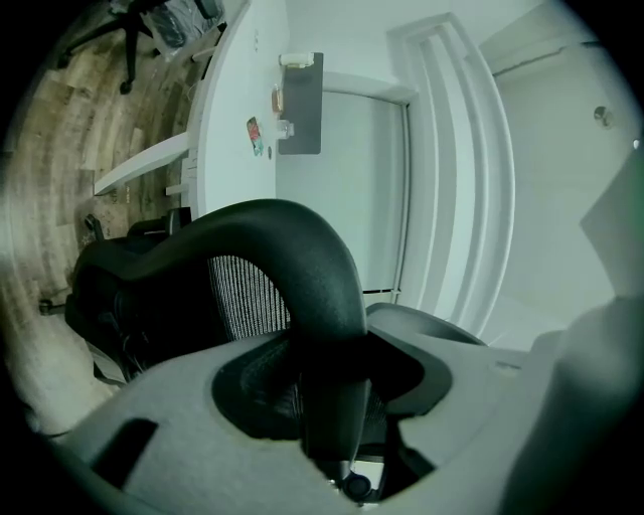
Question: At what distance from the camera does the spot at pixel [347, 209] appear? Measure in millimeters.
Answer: Maybe 1127 millimeters.

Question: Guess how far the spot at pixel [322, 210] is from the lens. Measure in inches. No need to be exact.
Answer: The camera is 44 inches from the spot at pixel [322, 210].

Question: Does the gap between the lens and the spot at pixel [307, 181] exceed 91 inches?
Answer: Nope

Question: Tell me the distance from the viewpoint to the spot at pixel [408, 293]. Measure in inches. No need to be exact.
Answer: It's 48 inches away.

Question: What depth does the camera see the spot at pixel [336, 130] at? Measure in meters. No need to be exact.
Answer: The spot at pixel [336, 130] sits about 0.97 meters away.

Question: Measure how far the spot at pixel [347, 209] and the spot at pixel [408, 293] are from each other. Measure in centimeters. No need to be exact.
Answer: About 89 centimeters apart.

